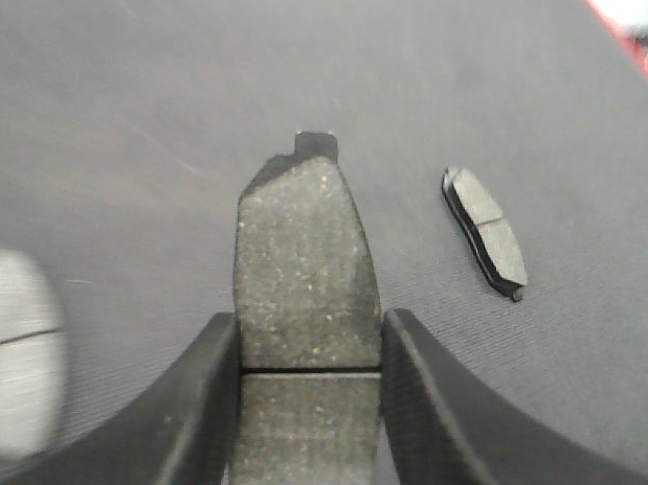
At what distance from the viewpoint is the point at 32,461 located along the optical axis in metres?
0.25

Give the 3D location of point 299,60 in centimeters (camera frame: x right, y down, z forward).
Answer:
(-2.1, -15.7, 43.6)

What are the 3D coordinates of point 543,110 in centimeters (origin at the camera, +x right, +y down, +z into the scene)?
(22.5, -13.6, 53.3)

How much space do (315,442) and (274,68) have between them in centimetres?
36.0

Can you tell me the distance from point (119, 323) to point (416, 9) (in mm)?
437

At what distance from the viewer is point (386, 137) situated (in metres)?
0.43

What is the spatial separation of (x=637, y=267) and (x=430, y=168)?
209 mm

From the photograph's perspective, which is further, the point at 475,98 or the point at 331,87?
the point at 475,98

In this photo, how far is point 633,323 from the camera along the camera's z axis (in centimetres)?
43.7

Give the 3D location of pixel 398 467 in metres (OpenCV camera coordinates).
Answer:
(0.014, 0.043, 0.102)

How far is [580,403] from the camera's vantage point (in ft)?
1.25

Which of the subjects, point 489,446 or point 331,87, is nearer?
point 489,446

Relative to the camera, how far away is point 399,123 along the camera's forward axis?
0.44 metres

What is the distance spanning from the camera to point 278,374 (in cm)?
11.6

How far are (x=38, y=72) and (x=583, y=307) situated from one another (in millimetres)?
439

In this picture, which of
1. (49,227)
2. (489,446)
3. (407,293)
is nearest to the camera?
(489,446)

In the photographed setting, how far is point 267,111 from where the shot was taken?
15.55 inches

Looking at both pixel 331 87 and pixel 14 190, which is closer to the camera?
pixel 14 190

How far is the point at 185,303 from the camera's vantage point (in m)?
0.30

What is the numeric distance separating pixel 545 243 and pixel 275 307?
0.38 m

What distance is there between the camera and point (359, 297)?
0.12 m

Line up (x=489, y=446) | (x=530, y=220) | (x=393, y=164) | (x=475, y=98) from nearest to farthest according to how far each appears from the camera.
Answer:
1. (x=489, y=446)
2. (x=393, y=164)
3. (x=530, y=220)
4. (x=475, y=98)

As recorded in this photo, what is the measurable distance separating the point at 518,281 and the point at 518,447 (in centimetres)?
34.3
